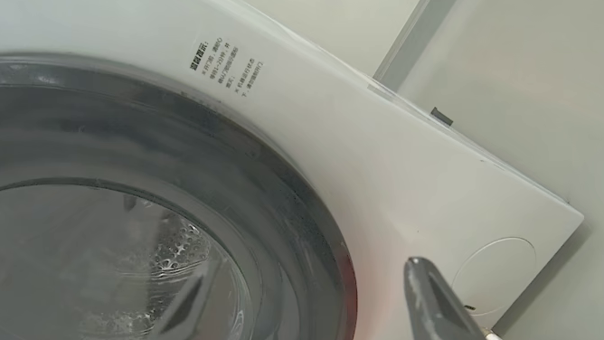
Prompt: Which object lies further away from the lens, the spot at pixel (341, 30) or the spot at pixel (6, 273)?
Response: The spot at pixel (341, 30) is further away.

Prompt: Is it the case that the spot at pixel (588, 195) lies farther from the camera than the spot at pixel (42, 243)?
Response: Yes

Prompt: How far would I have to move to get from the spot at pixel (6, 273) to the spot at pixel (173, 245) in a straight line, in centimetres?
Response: Around 15.2 cm, point to point.

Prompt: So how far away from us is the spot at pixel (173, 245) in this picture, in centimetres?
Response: Roughly 45.5 cm from the viewpoint.

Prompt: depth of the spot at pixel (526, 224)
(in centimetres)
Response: Roughly 48.2 cm from the viewpoint.

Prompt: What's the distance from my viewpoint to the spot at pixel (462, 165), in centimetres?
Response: About 44.5 cm.

